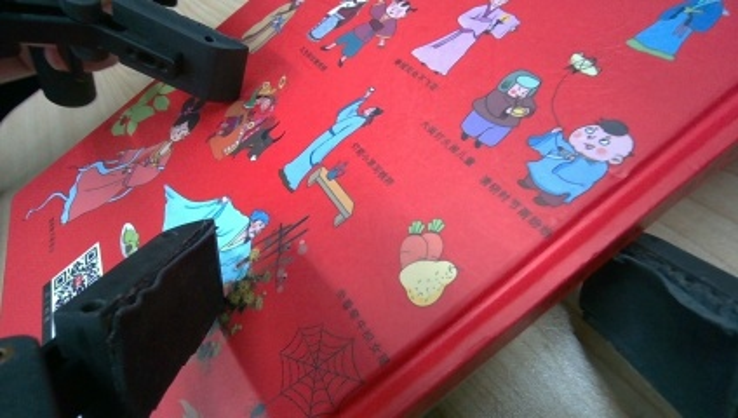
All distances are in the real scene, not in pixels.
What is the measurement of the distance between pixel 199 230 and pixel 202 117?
8.7cm

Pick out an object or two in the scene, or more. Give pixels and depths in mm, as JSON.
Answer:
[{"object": "cover", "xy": [392, 131], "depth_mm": 92}]

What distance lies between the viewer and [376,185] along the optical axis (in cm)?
8.7

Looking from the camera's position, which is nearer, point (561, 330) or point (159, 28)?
point (561, 330)

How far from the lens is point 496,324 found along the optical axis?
0.064 m

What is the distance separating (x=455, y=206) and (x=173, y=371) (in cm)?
6.2

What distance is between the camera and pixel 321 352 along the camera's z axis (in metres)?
0.073

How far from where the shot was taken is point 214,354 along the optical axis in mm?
83

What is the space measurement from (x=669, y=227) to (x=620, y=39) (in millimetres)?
54

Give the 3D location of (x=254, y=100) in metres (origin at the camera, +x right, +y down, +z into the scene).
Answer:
(-0.042, -0.041, 0.142)

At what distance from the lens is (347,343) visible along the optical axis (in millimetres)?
72

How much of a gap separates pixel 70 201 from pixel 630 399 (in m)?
0.201

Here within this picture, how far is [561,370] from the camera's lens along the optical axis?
9.9cm

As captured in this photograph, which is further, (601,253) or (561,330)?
(561,330)

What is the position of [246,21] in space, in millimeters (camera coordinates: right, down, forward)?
(-55, -85, 171)

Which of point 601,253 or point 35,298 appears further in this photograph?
point 35,298

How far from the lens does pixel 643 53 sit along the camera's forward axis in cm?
7.7

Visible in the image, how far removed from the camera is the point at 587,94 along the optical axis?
77 millimetres
